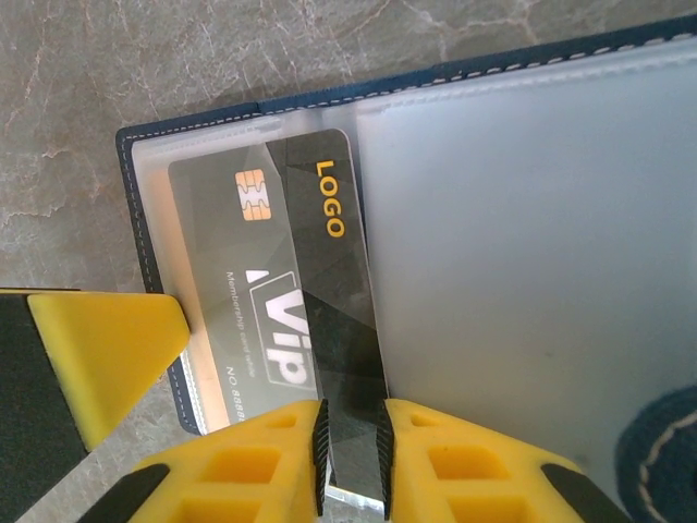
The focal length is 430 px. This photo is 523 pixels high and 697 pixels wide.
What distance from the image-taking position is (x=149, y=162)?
0.119m

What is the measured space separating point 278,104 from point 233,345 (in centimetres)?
6.2

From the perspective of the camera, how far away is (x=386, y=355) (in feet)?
0.293

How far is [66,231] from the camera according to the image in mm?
176

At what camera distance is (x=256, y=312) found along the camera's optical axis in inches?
4.11

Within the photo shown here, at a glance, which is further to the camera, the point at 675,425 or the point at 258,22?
the point at 258,22

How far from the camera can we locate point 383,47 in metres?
0.083

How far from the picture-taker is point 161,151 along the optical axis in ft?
0.381

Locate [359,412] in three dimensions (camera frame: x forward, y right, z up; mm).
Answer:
(98, 2, -36)

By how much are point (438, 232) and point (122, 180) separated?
0.387 feet

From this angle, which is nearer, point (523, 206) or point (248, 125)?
point (523, 206)

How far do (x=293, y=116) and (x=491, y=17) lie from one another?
4.3 cm

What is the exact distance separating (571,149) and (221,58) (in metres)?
0.086

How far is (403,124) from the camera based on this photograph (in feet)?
0.252

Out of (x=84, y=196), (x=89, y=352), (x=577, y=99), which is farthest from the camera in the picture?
(x=84, y=196)

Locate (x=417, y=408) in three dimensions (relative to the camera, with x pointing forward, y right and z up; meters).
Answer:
(0.083, 0.013, -0.029)

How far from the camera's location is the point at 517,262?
2.74 inches

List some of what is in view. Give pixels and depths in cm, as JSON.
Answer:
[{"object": "glossy black-and-grey plastic VIP card", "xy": [272, 272], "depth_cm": 9.8}]
